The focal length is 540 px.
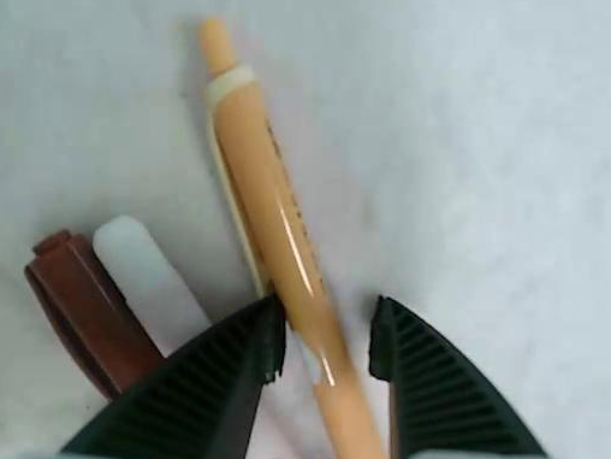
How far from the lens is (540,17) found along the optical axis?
4.87 inches

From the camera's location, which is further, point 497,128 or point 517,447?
point 497,128

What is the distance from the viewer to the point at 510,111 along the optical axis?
12.9 cm

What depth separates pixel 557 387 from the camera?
0.151 meters

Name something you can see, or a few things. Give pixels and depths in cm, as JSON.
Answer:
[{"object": "brown pen", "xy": [88, 307], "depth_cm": 12.5}, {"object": "orange pen", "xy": [266, 174], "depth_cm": 12.5}, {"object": "white pen", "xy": [146, 271], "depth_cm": 12.7}]

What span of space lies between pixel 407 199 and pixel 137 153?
0.065 metres

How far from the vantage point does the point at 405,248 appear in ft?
0.451

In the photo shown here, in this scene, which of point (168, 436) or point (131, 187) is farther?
point (131, 187)

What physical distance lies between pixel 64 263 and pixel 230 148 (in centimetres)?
4.5

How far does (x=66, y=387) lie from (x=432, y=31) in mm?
125

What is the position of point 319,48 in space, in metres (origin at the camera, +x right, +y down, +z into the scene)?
(0.003, -0.041, 0.122)

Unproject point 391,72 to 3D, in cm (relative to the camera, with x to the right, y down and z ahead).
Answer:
(2.0, -3.6, 12.5)

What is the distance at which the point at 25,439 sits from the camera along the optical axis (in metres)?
0.143

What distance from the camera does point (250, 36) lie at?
12.1cm

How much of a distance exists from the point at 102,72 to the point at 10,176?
3.2 centimetres

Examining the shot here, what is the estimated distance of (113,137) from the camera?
4.89 inches

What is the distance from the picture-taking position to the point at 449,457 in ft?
0.266

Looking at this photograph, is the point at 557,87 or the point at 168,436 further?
the point at 557,87
